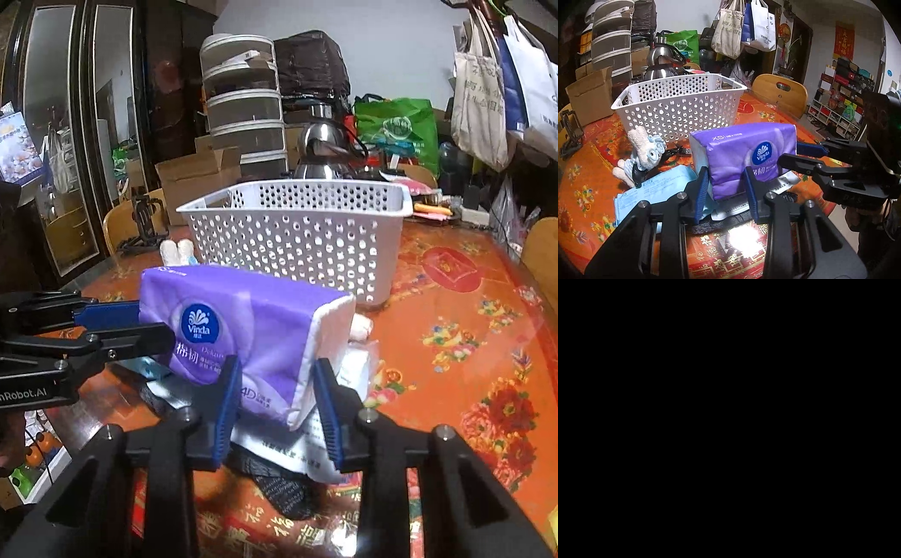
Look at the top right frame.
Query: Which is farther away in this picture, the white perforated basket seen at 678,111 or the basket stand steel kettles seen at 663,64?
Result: the basket stand steel kettles
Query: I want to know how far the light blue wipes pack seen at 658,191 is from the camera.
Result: 14.5 cm
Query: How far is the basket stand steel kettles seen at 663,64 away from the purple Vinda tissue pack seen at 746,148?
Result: 50.7 cm
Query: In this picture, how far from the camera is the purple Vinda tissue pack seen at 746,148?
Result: 12.4 cm
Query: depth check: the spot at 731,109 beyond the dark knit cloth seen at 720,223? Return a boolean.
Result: true
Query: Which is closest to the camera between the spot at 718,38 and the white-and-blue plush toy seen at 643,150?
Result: the white-and-blue plush toy seen at 643,150
